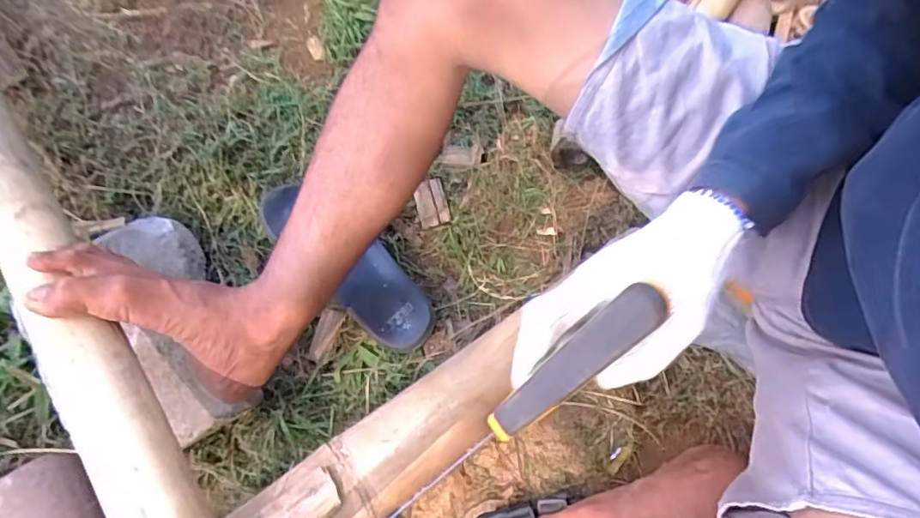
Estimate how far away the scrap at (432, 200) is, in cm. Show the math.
Opposite edges: (425, 179), (438, 226)
Actual span ≈ 6.7 cm
Span in pixels = sqrt((438 - 425)^2 + (226 - 179)^2) = 49 px
Focal length ≈ 540 px
Depth = focal length * actual span / span in pixels = 540 * 6.7 / 49 = 73.8 cm
